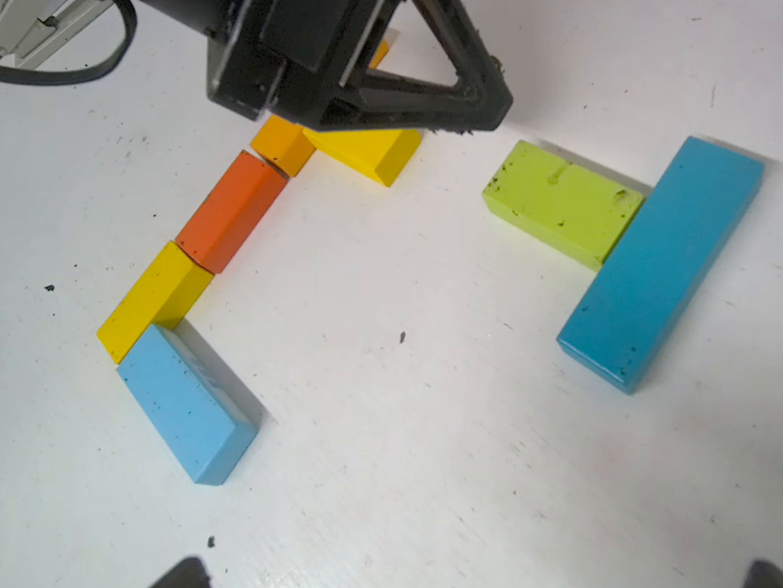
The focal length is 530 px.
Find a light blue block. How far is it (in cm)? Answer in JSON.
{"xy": [655, 268], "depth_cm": 18.7}
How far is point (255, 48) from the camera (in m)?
0.159
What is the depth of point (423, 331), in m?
0.227
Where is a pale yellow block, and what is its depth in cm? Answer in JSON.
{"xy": [162, 295], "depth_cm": 27.6}
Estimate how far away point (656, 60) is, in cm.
23.7
